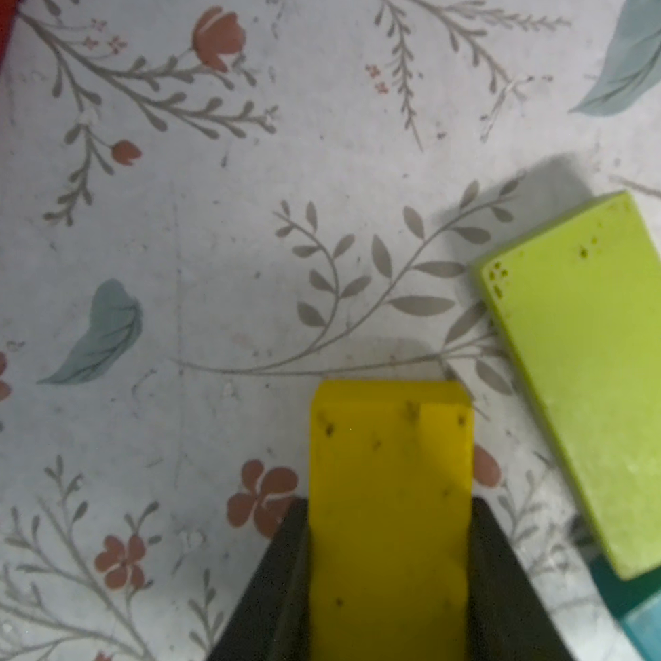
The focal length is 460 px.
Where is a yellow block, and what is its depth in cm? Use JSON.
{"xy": [389, 429], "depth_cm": 7.9}
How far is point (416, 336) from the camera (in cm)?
9.7
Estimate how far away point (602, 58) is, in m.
0.09
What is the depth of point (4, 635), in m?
0.10
